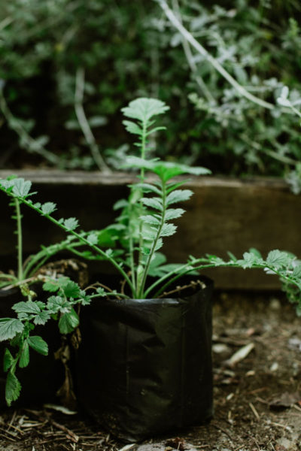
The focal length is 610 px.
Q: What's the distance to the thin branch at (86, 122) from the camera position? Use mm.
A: 1156 millimeters
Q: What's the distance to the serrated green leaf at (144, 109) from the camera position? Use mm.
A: 707 millimeters
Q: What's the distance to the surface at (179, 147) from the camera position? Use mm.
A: 1130 millimeters
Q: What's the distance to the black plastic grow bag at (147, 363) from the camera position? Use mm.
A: 686 millimeters
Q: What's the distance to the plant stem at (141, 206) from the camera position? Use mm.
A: 705 millimeters
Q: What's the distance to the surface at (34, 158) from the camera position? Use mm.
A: 1174 millimeters
